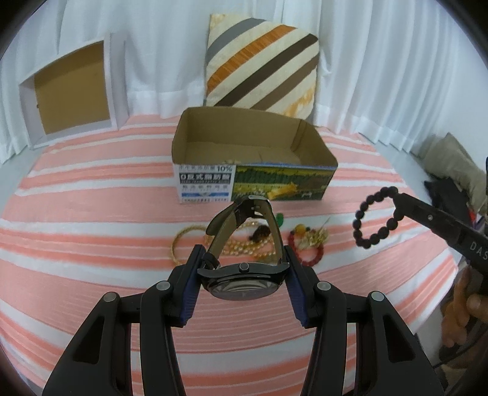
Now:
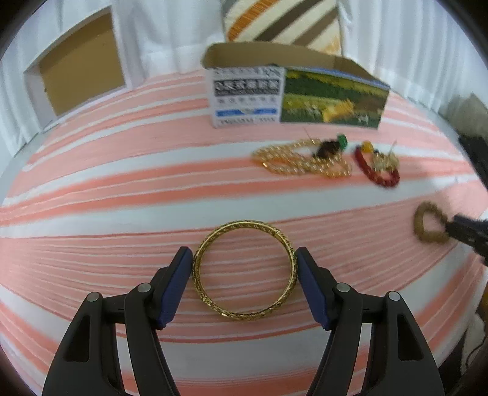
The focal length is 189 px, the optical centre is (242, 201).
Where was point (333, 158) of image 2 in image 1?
[264, 241]
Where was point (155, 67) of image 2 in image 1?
[139, 105]
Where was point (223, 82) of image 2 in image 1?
[186, 174]
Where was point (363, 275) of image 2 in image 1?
[265, 327]
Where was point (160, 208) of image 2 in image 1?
[141, 272]
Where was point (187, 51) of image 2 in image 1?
[169, 97]
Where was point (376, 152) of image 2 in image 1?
[307, 230]
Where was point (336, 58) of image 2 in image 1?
[301, 122]
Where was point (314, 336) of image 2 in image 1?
[228, 356]
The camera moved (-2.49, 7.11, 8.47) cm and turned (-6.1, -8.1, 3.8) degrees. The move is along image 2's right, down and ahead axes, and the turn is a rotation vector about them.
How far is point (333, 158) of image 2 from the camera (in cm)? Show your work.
In image 1: (264, 241)
Lens distortion: too large to triangulate
Depth by eye ≈ 17.9 cm
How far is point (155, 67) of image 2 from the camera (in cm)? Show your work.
In image 1: (139, 105)
Lens distortion: too large to triangulate
Depth by eye ≈ 44.4 cm
